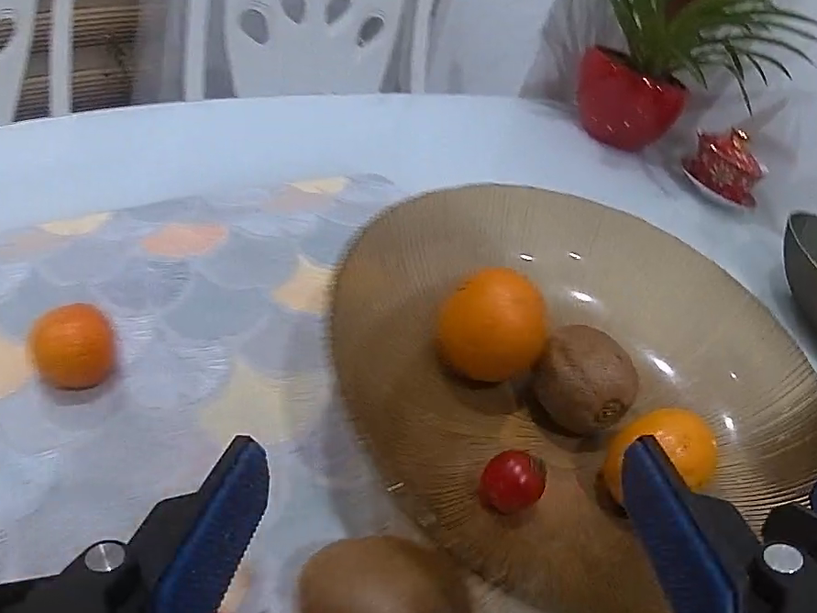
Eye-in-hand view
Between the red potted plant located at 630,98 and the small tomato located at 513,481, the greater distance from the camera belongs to the red potted plant.
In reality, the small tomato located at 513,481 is 3 cm wide.
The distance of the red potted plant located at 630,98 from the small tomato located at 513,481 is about 58 cm.
